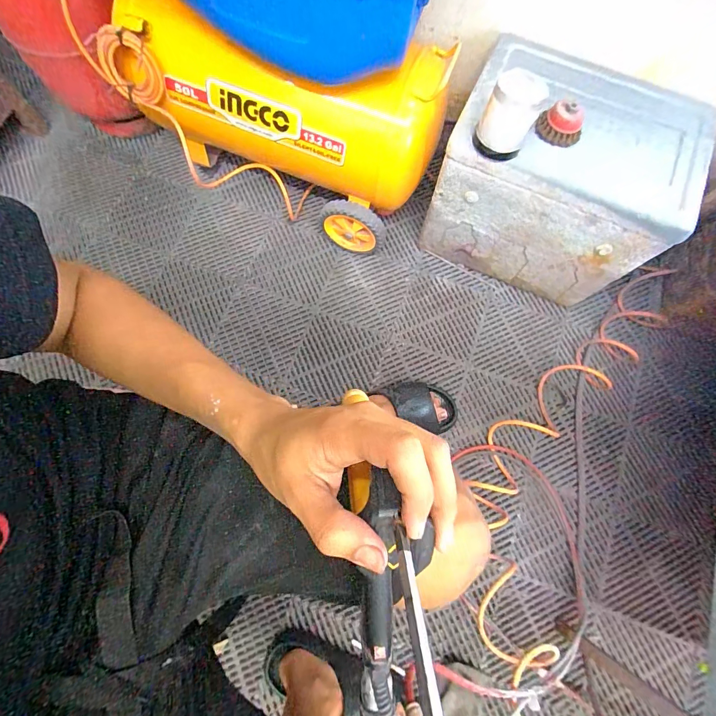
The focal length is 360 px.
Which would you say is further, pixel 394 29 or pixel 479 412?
pixel 479 412

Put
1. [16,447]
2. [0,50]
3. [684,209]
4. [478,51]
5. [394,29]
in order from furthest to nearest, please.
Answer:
[0,50] > [478,51] > [684,209] > [394,29] > [16,447]

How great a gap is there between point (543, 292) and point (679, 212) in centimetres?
29.1

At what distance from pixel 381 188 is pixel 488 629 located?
3.098 feet

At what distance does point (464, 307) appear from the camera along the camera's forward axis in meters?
0.889

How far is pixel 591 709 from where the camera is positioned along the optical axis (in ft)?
2.299

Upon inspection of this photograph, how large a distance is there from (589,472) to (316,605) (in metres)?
0.655

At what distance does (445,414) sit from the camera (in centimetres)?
78.4

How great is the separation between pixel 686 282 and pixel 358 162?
783 mm

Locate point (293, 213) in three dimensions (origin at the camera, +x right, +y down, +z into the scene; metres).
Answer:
(-0.169, -0.379, 0.939)

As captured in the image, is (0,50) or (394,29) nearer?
(394,29)

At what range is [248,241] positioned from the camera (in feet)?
3.021

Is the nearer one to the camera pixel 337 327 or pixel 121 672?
pixel 121 672

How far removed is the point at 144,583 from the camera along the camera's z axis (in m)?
0.314

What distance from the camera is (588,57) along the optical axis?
2.232 feet

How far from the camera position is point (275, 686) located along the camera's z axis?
66.3 centimetres

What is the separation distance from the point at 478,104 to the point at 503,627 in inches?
38.95

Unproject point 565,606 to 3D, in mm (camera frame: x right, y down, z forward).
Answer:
(423, 508, 732)

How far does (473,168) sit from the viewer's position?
630 millimetres

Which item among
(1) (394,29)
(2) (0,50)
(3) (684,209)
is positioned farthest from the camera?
(2) (0,50)

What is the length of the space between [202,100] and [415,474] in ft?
2.743

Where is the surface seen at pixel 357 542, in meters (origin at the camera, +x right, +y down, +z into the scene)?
(0.000, 0.090, 0.174)

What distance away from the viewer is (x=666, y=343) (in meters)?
0.835
